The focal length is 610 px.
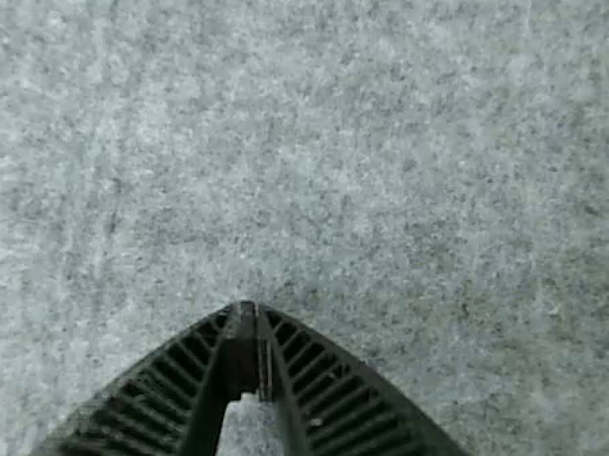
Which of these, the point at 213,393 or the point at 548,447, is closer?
the point at 213,393

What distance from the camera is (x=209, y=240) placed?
132 millimetres

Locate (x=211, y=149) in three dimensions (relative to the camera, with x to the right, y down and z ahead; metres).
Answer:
(-0.020, -0.017, 0.132)

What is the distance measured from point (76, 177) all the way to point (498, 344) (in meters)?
0.10

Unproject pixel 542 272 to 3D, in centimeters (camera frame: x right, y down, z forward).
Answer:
(4.7, 0.9, 12.6)

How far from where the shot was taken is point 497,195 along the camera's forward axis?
12.7 centimetres

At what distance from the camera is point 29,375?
0.442ft

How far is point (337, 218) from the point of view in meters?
0.13

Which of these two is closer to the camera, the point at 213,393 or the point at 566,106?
the point at 213,393

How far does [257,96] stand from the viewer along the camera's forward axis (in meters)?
0.13

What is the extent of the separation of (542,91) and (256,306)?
7.3cm

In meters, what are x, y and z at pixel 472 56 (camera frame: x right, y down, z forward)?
(0.035, -0.035, 0.128)

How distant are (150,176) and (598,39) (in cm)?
9.7

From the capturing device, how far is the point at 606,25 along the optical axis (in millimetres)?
126

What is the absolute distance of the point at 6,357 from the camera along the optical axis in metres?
0.14

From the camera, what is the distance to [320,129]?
0.13m

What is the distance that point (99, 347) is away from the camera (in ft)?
0.44

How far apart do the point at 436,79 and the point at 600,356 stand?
2.53 inches

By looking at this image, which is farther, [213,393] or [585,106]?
[585,106]

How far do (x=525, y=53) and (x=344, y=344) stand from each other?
0.07 metres

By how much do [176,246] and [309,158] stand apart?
34 millimetres
